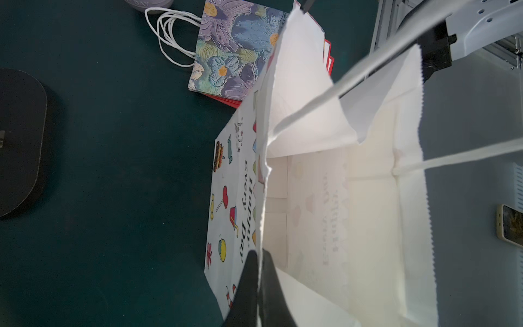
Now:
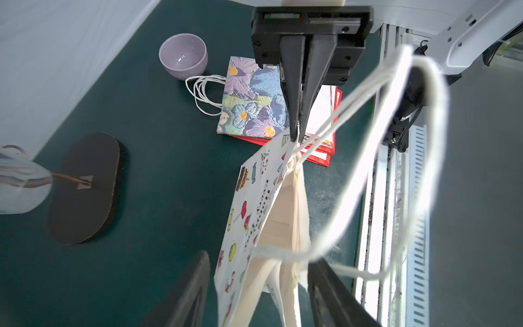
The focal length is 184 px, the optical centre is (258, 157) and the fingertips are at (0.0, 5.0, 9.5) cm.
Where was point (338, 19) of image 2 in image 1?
out of view
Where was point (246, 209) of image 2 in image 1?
[228, 197]
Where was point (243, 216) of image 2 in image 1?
[226, 206]
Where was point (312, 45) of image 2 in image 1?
out of view
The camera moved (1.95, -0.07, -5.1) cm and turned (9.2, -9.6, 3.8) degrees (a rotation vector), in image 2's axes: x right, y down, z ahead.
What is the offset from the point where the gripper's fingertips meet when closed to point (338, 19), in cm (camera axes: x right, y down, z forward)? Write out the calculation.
Match in image 1: out of view, so can't triangulate
Depth by eye ≈ 15.4 cm
Right of the camera ≈ 6.7 cm
Down from the camera ≈ -10.9 cm
From the fingertips = (right, down, depth) − fingertips = (6.7, -10.9, 15.4) − (0.0, 5.0, 9.5) = (6.7, -15.9, 5.9) cm
Would the fingertips close on that exact spot? no
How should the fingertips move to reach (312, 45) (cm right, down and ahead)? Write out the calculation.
Match in image 1: out of view, so can't triangulate
Depth by eye ≈ 15.2 cm
Right of the camera ≈ 4.5 cm
Down from the camera ≈ -8.7 cm
From the fingertips = (right, down, depth) − fingertips = (4.5, -8.7, 15.2) − (0.0, 5.0, 9.5) = (4.5, -13.7, 5.7) cm
Would the fingertips close on that exact spot? no
